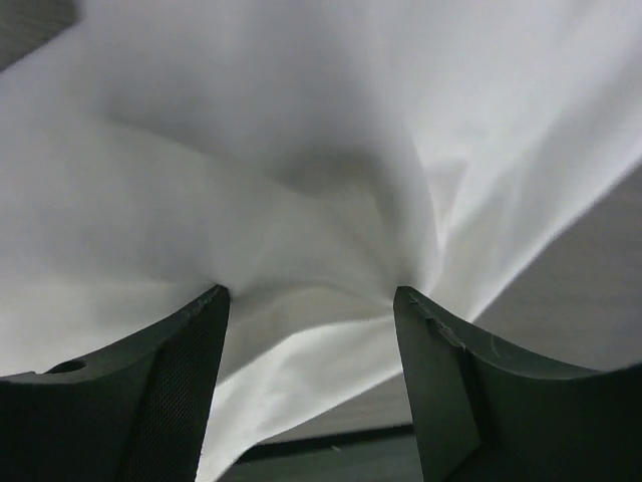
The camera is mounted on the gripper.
Range to pixel (x=454, y=134)? Roughly is fine.
=> The range from the camera to pixel (x=454, y=134) is 13 centimetres.
Range to pixel (x=575, y=123)? Roughly is fine.
=> The range from the camera to pixel (x=575, y=123) is 14 centimetres.
Range to pixel (x=466, y=103)? Roughly is fine.
=> The range from the camera to pixel (x=466, y=103) is 12 centimetres.
Range to pixel (x=453, y=170)? Roughly is fine.
=> The range from the camera to pixel (x=453, y=170) is 14 centimetres.
Range to pixel (x=581, y=94)? Roughly is fine.
=> The range from the camera to pixel (x=581, y=94) is 13 centimetres.
Range to pixel (x=514, y=166)? Roughly is fine.
=> The range from the camera to pixel (x=514, y=166) is 14 centimetres.
Say the depth of pixel (x=142, y=252). Roughly is fine.
=> Pixel (x=142, y=252) has a depth from the camera of 13 centimetres.
